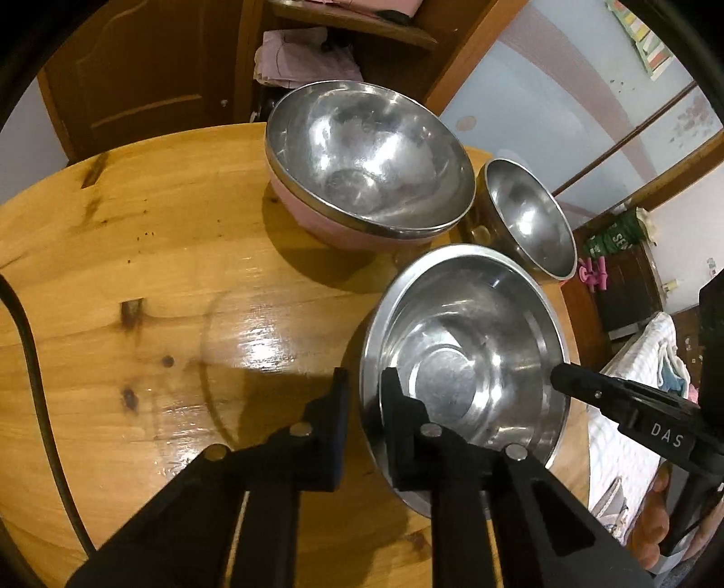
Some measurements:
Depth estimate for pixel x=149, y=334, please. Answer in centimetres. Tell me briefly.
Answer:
Pixel x=149, y=334 has a depth from the camera of 12 centimetres.
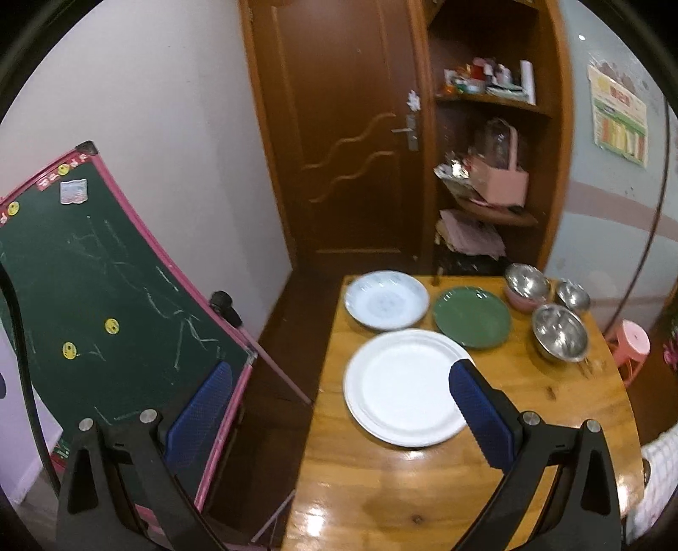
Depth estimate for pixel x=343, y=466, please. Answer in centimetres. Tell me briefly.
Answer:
Pixel x=343, y=466 has a depth from the camera of 32 centimetres.
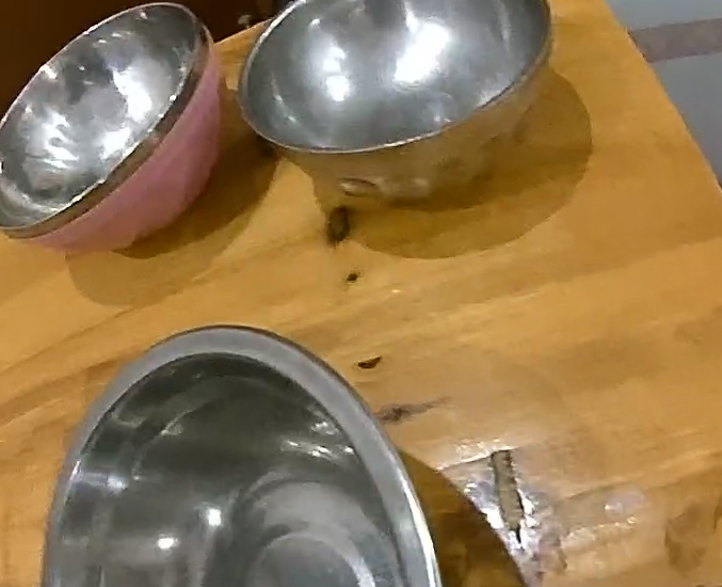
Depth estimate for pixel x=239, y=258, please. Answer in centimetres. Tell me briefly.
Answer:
Pixel x=239, y=258 has a depth from the camera of 27 centimetres.
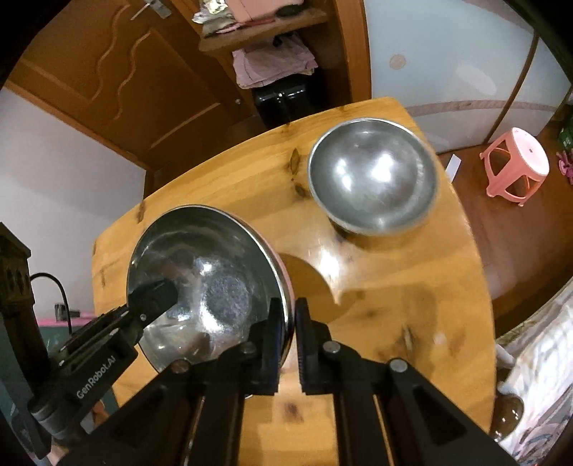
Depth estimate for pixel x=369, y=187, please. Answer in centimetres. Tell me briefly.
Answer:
Pixel x=369, y=187 has a depth from the camera of 18 centimetres.
